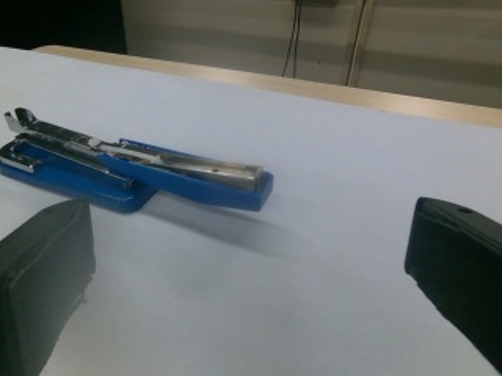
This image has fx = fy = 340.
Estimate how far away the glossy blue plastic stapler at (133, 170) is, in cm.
22.8
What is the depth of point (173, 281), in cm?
18.1
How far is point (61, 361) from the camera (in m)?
0.149
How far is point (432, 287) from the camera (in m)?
0.083
